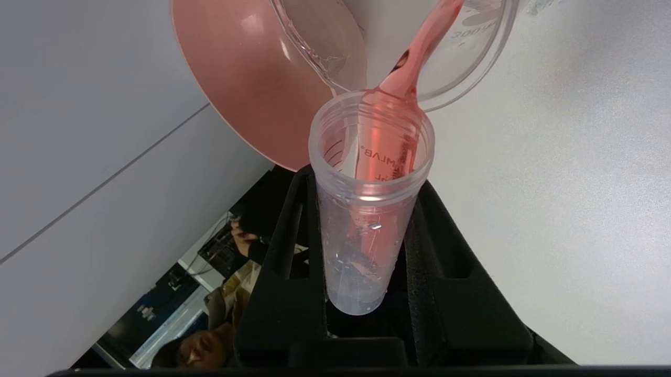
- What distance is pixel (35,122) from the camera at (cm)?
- I'd say 26.0cm.
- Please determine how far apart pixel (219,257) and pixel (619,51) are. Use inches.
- Roughly 77.3in in a straight line.
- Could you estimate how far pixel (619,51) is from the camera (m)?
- Depth: 0.157m.
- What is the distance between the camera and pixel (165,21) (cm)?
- Around 30.2cm.
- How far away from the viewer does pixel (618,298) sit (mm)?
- Its depth is about 265mm.
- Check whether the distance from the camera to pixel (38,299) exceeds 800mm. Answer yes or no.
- no
